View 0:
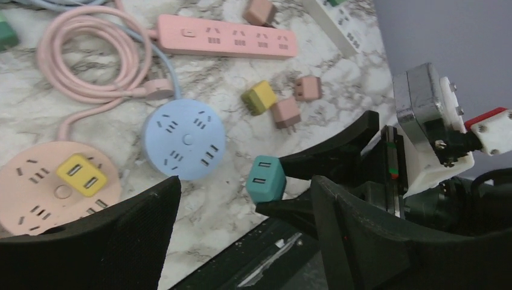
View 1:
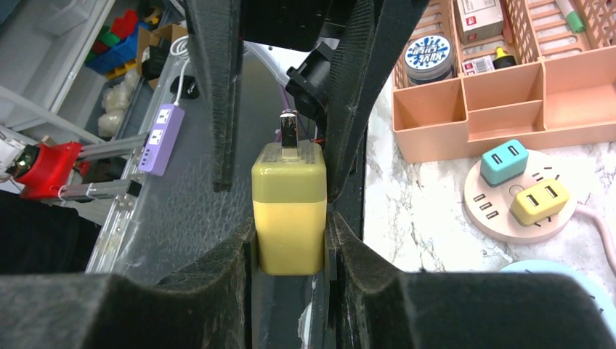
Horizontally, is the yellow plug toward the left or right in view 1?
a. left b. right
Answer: b. right
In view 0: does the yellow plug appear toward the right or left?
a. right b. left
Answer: b. left
